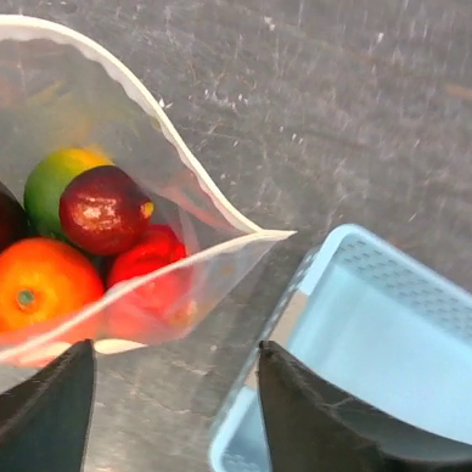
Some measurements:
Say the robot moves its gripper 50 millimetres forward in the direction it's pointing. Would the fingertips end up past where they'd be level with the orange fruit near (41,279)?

Nope

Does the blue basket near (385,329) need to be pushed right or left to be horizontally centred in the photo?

Left

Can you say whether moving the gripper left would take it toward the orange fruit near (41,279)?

Yep

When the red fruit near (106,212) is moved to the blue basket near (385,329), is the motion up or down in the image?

Down

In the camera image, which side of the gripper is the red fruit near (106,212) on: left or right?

Left

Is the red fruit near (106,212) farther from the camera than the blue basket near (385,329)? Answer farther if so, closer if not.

Closer

